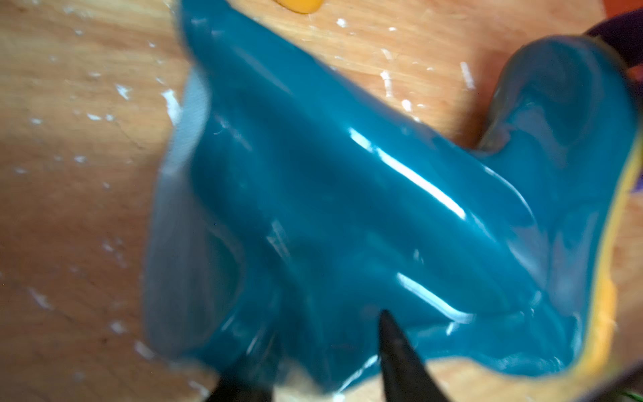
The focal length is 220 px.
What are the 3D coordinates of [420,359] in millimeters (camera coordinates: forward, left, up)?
(68, -29, -47)

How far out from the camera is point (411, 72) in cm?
19.7

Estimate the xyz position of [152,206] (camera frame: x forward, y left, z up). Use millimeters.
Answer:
(116, 89, -6)

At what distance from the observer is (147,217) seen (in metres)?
0.114

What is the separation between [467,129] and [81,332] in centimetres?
29.0

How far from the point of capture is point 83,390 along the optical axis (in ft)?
0.319

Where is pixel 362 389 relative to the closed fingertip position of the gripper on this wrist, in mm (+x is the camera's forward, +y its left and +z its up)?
(44, -23, -63)

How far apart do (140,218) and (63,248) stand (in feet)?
0.099

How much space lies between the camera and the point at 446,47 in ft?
0.718

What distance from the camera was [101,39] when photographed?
118 mm

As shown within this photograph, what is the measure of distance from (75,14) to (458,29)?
29.7 centimetres

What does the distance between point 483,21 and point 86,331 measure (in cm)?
39.6

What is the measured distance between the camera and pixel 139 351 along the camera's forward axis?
105 millimetres

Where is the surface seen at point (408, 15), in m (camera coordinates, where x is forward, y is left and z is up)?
(0.206, -0.076, 0.153)

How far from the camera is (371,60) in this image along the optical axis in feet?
0.597

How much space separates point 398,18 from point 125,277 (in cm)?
26.1

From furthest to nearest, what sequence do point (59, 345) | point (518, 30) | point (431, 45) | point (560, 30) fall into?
point (560, 30) > point (518, 30) > point (431, 45) > point (59, 345)

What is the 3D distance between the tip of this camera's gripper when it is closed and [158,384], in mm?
86

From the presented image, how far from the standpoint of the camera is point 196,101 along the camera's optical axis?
12.9 cm

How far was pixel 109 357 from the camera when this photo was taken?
0.102m

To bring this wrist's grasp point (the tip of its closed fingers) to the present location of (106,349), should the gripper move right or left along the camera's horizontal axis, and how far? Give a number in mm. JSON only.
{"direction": "left", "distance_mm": 99}

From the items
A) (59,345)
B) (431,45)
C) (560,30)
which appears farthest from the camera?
(560,30)

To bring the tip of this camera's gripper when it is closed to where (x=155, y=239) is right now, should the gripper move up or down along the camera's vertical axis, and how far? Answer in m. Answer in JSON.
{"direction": "up", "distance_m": 0.029}

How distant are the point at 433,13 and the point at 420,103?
98mm

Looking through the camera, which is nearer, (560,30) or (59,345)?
(59,345)

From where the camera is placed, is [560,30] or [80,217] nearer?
[80,217]
